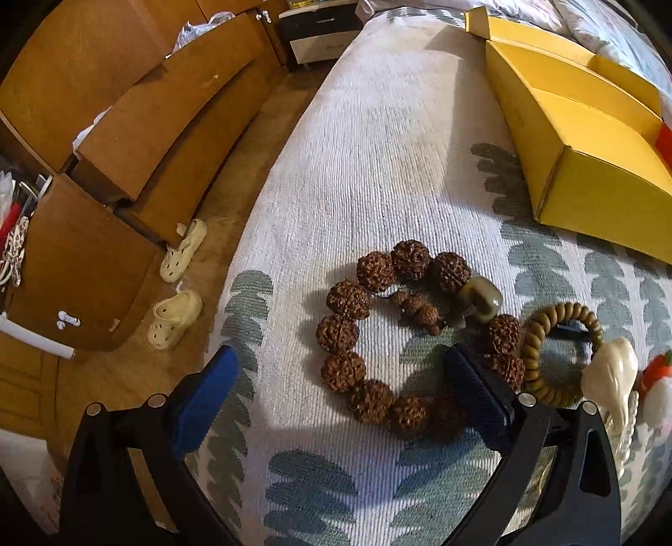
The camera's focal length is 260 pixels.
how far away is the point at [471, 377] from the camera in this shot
8.1 cm
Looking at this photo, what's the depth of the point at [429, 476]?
8.2 cm
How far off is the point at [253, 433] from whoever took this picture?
11.2 cm
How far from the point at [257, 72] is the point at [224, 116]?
30.2 cm
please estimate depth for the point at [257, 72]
81.1 cm
